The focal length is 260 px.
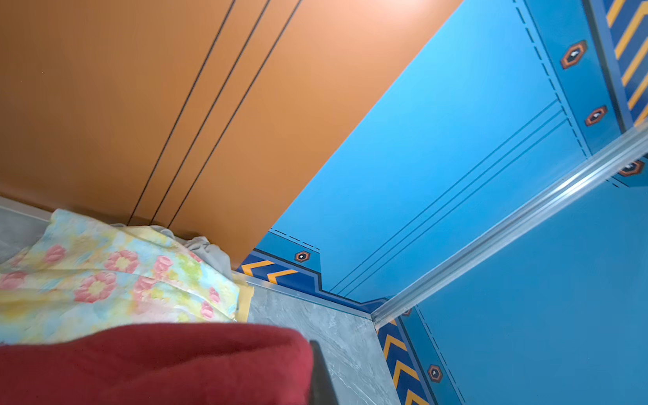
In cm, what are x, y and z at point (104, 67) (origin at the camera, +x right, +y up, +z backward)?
(-32.2, 18.4, -36.1)

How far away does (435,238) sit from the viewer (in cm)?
81.1

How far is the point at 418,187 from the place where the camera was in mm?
662

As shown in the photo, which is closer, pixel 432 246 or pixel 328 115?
pixel 328 115

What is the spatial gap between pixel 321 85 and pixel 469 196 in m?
0.498

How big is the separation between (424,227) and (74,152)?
31.72 inches

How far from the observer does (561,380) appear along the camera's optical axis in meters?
0.639

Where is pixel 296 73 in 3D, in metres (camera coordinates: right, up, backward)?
(-0.047, 0.197, -0.433)

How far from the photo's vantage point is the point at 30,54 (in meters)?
0.331

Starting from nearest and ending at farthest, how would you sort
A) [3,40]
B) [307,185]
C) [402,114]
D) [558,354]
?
[3,40] < [402,114] < [307,185] < [558,354]

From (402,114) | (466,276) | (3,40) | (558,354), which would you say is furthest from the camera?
(466,276)

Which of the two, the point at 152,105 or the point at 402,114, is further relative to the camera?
the point at 402,114

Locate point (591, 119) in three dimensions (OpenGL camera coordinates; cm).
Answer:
(59.9, 17.4, -64.8)

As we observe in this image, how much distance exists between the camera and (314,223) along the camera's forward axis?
0.658 metres

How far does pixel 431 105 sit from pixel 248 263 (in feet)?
1.805

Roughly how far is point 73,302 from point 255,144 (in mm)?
349

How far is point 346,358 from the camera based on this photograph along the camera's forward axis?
74.9 cm

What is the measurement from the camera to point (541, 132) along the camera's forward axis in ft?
2.098

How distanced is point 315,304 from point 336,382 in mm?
201

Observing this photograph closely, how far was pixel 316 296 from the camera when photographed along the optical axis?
2.828 feet

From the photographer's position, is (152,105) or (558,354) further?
(558,354)

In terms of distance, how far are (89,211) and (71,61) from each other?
0.275 meters

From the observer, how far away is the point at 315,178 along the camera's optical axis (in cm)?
57.5
